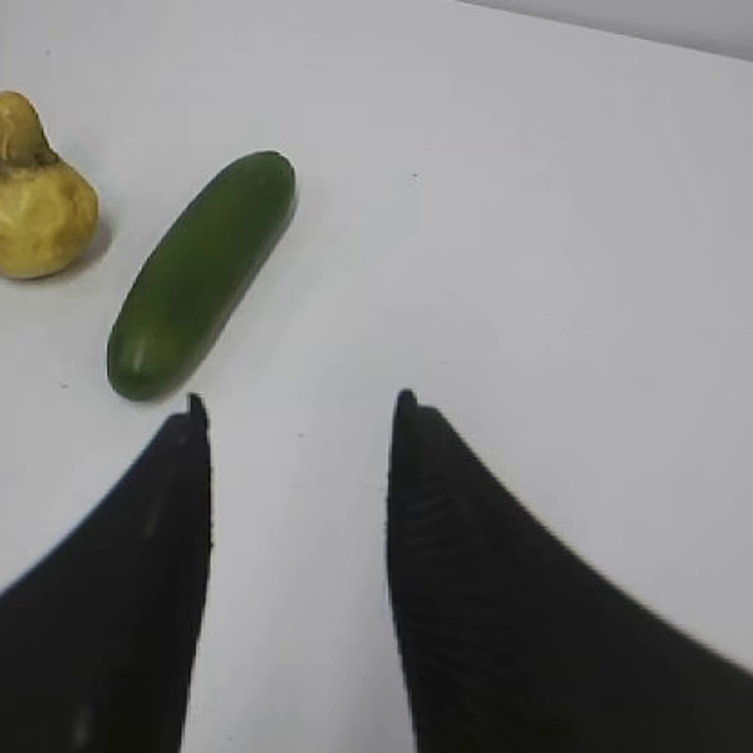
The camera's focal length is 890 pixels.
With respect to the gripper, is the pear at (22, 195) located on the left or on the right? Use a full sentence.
The pear at (22, 195) lies to the gripper's left.

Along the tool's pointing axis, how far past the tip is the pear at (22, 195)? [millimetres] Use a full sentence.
Counting only the direction the gripper points, the pear at (22, 195) is ahead of the jaw tips by 307 mm.

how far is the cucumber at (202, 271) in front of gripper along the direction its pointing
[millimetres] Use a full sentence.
Along the tool axis, the cucumber at (202, 271) sits beyond the tool tip by 296 mm.

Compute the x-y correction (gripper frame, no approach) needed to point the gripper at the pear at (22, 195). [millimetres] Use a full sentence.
In the gripper's frame, pointing the fingers straight at the pear at (22, 195) calls for a shift of 126 mm left and 64 mm down.

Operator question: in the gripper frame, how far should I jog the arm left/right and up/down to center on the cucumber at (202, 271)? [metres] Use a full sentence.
To center the cucumber at (202, 271) on the tool axis, the gripper moves 0.04 m left and 0.10 m down.

